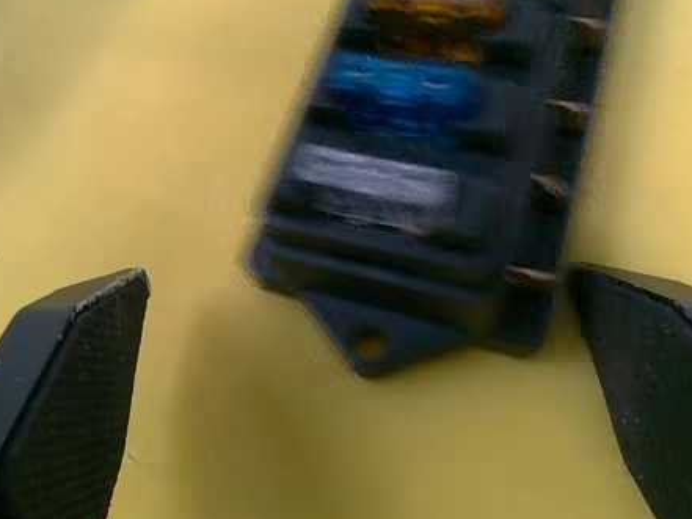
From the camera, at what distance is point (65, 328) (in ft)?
0.229

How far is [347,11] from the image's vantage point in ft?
0.358

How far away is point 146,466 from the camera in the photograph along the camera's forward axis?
103 millimetres

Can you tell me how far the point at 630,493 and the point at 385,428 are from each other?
36 millimetres

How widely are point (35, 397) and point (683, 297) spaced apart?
0.077 meters

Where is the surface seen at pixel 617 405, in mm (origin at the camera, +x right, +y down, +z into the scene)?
(39, 21, 92)

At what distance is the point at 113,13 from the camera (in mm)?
151

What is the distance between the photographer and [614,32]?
0.126 meters

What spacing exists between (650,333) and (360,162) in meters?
0.048

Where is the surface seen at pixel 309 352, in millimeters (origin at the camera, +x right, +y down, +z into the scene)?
(-7, 16, 108)

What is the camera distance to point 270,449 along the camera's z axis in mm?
102

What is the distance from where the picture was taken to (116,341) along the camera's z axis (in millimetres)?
86

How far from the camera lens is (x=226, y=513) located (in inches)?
3.88

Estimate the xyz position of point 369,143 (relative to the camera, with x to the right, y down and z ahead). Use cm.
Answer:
(0.4, -1.9, 10.1)

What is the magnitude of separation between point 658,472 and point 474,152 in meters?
0.051

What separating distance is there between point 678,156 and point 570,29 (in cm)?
3.0

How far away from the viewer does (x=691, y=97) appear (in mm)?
117

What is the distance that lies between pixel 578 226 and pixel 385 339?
0.040 meters
